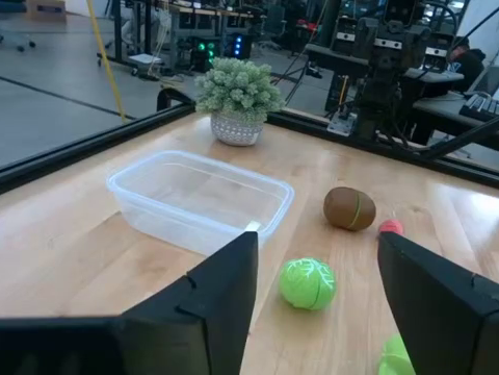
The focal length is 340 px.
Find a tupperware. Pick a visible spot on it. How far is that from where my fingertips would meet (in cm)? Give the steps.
Where the fingertips would meet: at (321, 249), depth ≈ 11.0 cm
Tupperware: at (202, 198), depth ≈ 42.0 cm
Ahead = object depth - fingertip depth = 42.0 - 11.0 = 31.0 cm
Right of the fingertips ≈ -12.0 cm
Down from the fingertips ≈ -0.9 cm
Distance = sqrt(ahead^2 + right^2 + down^2) = sqrt(31.0^2 + (-12.0)^2 + (-0.9)^2) = 33.3 cm
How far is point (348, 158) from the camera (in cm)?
66.5
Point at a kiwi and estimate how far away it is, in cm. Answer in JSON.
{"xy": [348, 208], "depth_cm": 41.3}
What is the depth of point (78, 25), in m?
5.03
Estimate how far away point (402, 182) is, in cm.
61.3
